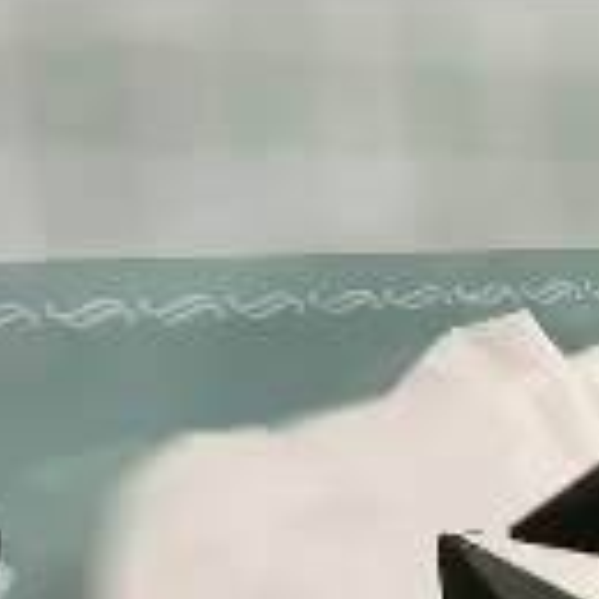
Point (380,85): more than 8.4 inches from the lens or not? yes
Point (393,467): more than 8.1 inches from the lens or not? yes
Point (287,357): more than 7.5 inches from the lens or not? yes
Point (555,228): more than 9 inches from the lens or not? yes
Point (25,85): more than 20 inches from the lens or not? no
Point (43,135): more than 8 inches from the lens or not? yes
